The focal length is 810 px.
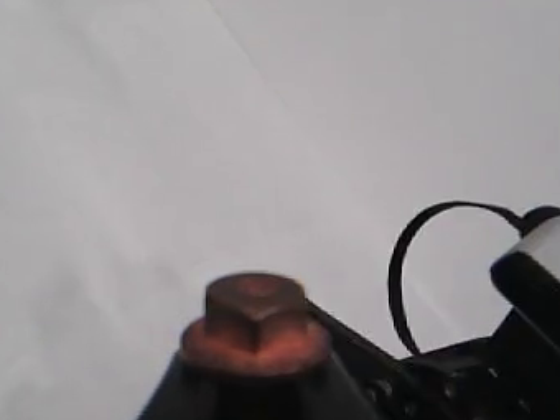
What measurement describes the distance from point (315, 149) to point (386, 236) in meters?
0.109

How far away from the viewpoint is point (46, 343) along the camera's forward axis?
0.372 metres

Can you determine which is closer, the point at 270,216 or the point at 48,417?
the point at 48,417

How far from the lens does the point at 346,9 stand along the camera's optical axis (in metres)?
0.763

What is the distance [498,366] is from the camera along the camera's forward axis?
0.250 meters

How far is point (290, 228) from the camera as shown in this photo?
2.124ft

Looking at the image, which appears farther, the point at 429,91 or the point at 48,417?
the point at 429,91

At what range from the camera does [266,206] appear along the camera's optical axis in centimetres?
63.8

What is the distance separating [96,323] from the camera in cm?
40.5

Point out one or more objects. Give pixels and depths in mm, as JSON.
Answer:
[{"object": "bolt", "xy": [249, 326], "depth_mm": 98}]

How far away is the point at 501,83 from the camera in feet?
2.341

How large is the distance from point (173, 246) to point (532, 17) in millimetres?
384

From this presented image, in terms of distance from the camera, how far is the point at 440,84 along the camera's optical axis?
0.737m

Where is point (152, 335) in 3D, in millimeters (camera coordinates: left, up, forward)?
(68, -67, 433)

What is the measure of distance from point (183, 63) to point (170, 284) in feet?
0.909

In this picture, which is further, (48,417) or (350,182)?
(350,182)

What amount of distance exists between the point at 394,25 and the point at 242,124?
17.1cm

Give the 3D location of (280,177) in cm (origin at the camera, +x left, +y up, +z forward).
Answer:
(-0.1, 2.8, 69.7)
